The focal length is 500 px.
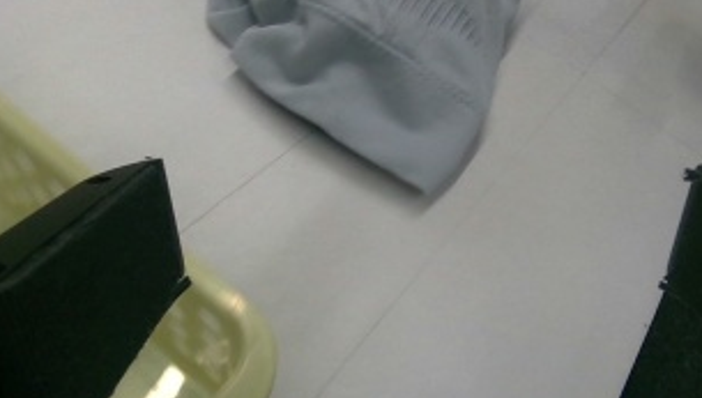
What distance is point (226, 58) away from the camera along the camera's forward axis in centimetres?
28.9

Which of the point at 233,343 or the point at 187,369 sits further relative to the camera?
the point at 187,369

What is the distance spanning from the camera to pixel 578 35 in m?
0.37

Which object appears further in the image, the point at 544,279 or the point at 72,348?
the point at 544,279

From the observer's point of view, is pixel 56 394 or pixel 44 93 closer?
pixel 56 394

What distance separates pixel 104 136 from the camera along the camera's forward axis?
243 millimetres

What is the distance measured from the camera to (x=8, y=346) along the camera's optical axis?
0.190ft

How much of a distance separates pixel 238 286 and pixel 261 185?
5.4 centimetres

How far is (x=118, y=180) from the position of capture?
0.258 feet

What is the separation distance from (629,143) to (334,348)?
0.785 feet

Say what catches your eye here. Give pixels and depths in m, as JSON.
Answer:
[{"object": "garment", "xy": [387, 54], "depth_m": 0.250}]

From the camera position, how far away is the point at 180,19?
300 millimetres

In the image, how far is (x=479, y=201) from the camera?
262 millimetres

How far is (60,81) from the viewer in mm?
258

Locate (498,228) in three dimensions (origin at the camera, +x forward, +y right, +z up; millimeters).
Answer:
(254, 77, -16)

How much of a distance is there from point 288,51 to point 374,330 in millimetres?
146

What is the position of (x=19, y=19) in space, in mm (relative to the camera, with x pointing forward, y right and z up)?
(276, -171, 93)

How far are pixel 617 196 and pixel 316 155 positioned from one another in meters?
0.18
